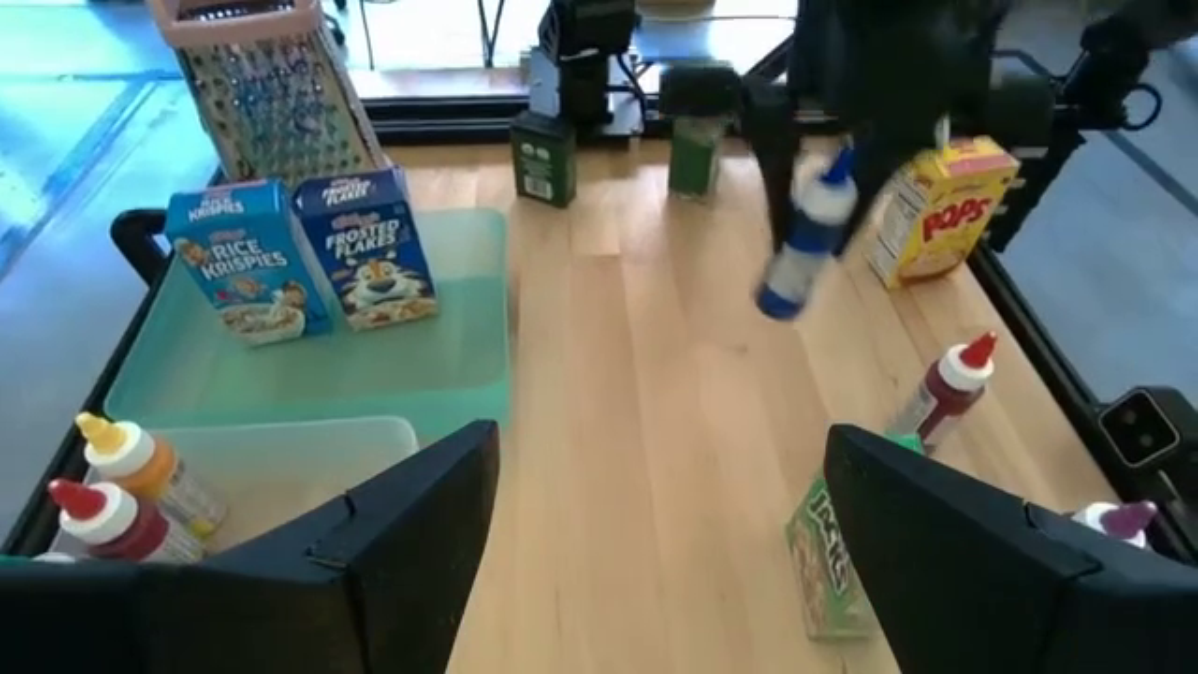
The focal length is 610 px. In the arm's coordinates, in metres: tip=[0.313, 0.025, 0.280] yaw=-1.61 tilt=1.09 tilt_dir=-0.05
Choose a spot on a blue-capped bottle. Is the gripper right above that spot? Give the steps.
Blue-capped bottle: at (805, 244)
Spot straight below the gripper: below the image
Error right in the image ≈ 0.103 m
Error up in the image ≈ 0.203 m
Image right, in the arm's axes = (cos(yaw), sin(yaw)) = (cos(-1.61), sin(-1.61)) = (-0.039, -0.999)
Image up, in the arm's axes = (-sin(yaw), cos(yaw)) = (0.999, -0.039)
Move = error right × image right + error up × image up = 0.103 × (-0.039, -0.999) + 0.203 × (0.999, -0.039) = (0.199, -0.111) m
Target = tip + move = (0.313, 0.025) + (0.199, -0.111) = (0.512, -0.086) m
Distance to move = √(0.199² + (-0.111)²) = 0.228 m
Lined up (within 0.02 m)? 0.228 ≥ 0.02, so no
